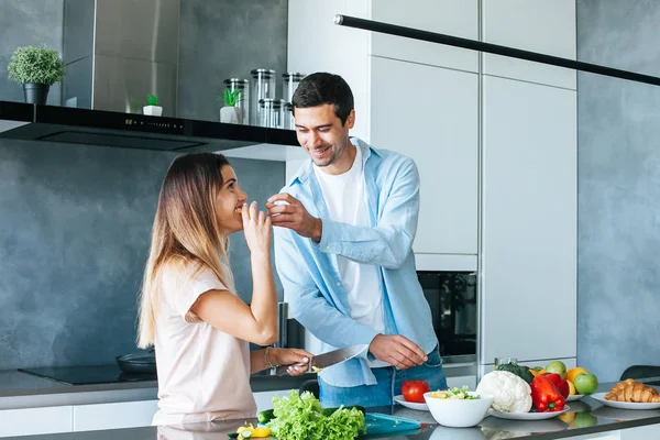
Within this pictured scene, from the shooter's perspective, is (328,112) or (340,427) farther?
(328,112)

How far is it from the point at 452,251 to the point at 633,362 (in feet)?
3.59

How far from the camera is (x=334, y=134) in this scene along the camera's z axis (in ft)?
8.32

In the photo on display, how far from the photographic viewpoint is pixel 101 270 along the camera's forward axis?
12.4 ft

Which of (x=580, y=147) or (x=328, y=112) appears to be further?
(x=580, y=147)

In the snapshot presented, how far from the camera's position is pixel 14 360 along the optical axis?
3.59 m

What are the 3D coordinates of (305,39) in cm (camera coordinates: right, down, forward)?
(-12, -86, 424)

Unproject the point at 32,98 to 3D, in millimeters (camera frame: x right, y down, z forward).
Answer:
(-1110, -453, 3338)

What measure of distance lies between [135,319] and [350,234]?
177 centimetres

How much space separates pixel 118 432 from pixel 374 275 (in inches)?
38.9

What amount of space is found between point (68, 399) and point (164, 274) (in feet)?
3.94

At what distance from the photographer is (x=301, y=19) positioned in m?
4.28

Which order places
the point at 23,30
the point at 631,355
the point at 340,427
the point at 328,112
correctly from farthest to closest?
the point at 631,355
the point at 23,30
the point at 328,112
the point at 340,427

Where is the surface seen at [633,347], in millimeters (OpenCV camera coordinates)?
(1470, 616, 4340)

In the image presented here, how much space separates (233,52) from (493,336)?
1805mm

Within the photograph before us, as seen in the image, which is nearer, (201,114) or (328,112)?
(328,112)

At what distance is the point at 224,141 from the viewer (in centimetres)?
359

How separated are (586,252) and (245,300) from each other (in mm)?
1756

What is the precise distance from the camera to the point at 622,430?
6.84 ft

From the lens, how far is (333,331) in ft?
8.11

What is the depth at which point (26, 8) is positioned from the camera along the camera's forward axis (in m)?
3.67

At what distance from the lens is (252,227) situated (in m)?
2.08

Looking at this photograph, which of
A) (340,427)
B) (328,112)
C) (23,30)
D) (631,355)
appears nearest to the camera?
(340,427)
